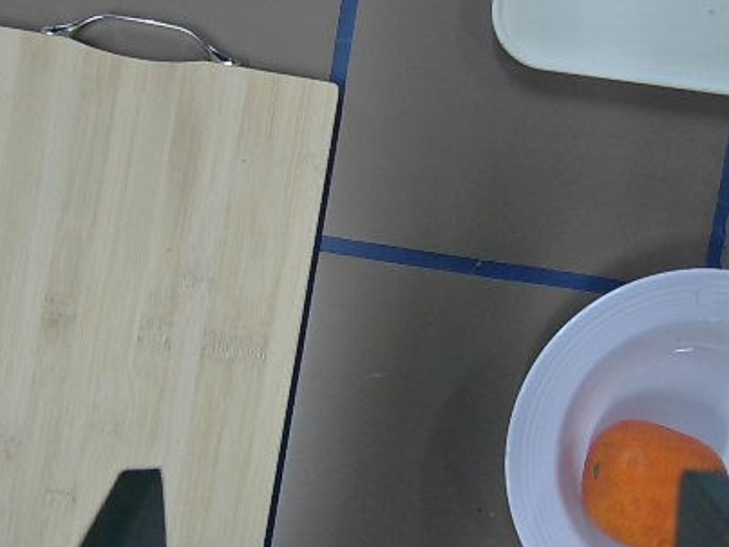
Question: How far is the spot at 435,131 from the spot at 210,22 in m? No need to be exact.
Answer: 0.15 meters

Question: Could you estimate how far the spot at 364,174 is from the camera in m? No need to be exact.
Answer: 0.50 meters

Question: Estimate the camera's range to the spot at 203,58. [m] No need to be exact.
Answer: 0.49 meters

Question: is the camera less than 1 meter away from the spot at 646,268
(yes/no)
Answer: Yes

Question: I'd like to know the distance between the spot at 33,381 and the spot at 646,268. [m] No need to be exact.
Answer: 0.37 meters

